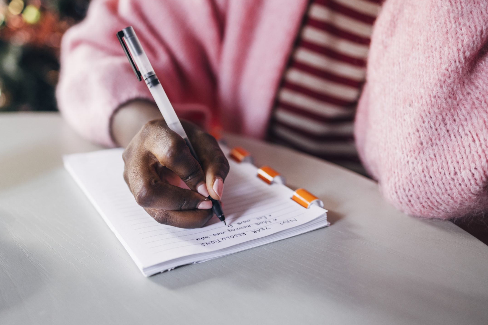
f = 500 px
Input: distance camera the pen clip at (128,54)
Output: It's 34.4 cm away.
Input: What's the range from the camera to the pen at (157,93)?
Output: 33.5 cm or so.
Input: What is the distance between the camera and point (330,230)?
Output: It's roughly 31.9 cm from the lens.
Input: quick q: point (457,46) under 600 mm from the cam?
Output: Yes
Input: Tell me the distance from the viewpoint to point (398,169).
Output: I'd estimate 33.4 cm.
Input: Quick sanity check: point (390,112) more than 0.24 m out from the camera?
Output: Yes
